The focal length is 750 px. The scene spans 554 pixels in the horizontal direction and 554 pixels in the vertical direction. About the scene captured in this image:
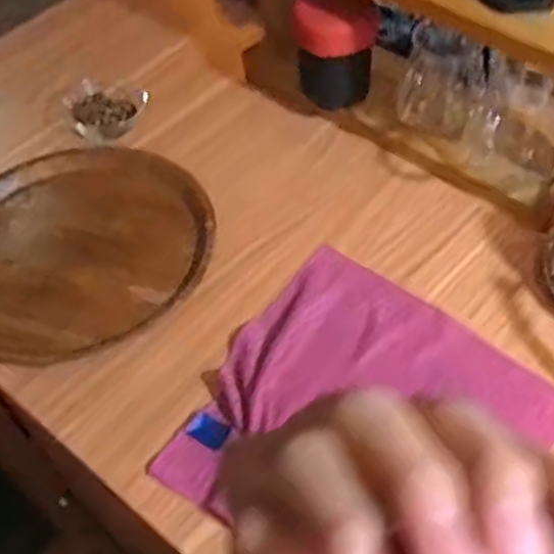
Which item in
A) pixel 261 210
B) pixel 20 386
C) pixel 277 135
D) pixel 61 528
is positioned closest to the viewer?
pixel 20 386

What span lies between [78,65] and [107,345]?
47.3 centimetres

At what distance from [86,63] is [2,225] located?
295 mm

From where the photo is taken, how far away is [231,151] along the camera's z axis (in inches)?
36.31

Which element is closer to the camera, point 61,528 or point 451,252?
point 451,252

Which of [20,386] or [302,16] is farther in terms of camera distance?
[302,16]

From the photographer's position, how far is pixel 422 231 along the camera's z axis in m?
0.791

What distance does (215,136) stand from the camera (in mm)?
944

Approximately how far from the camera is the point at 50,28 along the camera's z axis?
1088 mm

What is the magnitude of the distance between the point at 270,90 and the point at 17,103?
0.334 m

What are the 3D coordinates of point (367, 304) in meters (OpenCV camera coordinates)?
(0.090, 0.028, 0.738)

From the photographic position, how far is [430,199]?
81.7 cm

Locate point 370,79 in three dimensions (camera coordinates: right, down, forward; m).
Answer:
(0.114, -0.236, 0.935)

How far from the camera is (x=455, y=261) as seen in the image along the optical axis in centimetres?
76.3

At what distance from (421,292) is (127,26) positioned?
1.988ft

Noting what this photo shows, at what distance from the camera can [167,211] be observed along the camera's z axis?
2.742 feet

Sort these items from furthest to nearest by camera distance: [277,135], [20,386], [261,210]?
1. [277,135]
2. [261,210]
3. [20,386]

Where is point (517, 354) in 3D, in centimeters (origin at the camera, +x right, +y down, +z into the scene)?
(22.4, 7.2, 68.6)

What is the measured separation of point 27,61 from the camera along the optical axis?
1053mm

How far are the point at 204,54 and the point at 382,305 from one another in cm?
47.3

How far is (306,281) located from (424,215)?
6.00 inches

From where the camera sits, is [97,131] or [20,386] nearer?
[20,386]

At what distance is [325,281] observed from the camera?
0.756m
